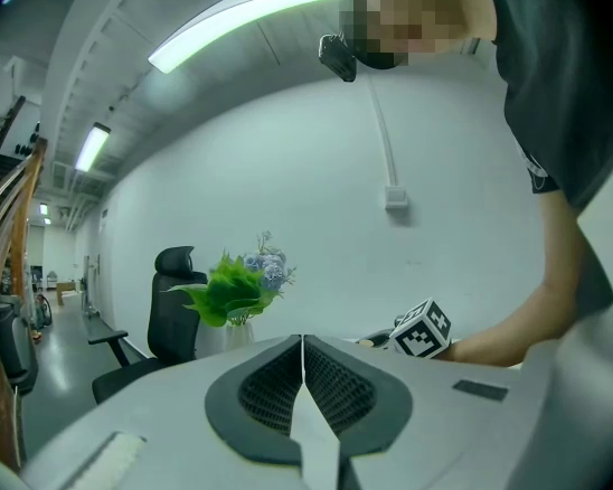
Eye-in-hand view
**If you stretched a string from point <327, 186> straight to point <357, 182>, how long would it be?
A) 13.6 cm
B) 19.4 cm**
A

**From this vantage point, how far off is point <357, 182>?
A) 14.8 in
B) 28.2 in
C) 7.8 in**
B

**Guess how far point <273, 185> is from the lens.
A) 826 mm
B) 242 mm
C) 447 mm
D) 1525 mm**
A

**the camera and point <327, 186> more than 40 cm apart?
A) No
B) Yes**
B

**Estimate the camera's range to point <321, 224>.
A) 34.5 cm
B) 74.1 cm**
B

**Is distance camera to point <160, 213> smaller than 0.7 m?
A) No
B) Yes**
A

